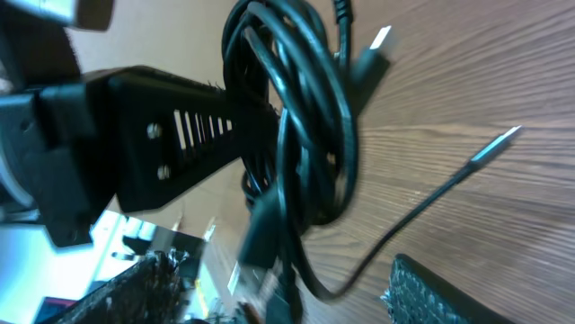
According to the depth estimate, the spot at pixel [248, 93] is 6 inches from the camera.
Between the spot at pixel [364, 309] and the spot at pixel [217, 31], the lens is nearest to the spot at pixel [364, 309].
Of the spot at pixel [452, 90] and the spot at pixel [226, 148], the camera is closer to the spot at pixel [226, 148].
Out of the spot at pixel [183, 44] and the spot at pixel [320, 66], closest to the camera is the spot at pixel [320, 66].
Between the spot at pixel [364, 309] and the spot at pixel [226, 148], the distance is 11 inches.
